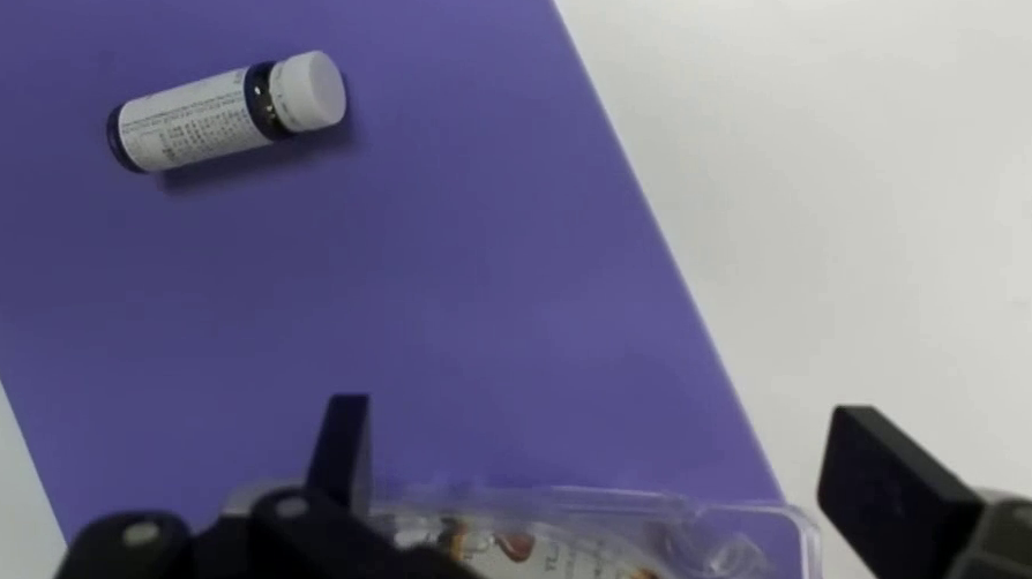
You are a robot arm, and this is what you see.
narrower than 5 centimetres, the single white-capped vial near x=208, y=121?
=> Yes
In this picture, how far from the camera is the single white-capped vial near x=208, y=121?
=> 0.26 metres
